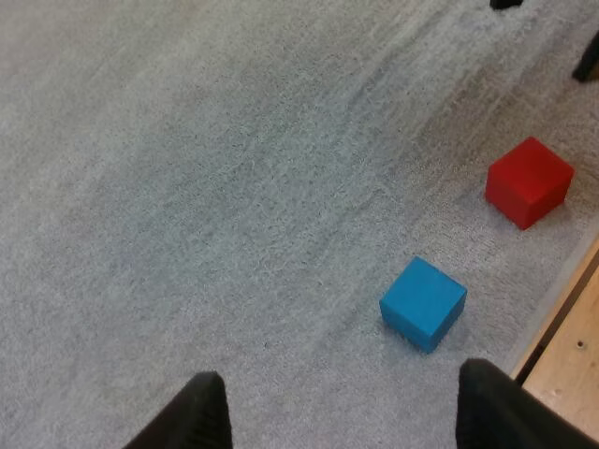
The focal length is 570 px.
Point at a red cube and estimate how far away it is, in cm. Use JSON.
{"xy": [529, 180], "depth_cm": 38.4}
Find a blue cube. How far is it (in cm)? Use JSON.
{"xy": [423, 303], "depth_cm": 35.7}
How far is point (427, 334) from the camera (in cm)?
34.9
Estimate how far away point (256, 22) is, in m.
0.559
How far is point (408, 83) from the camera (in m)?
0.489
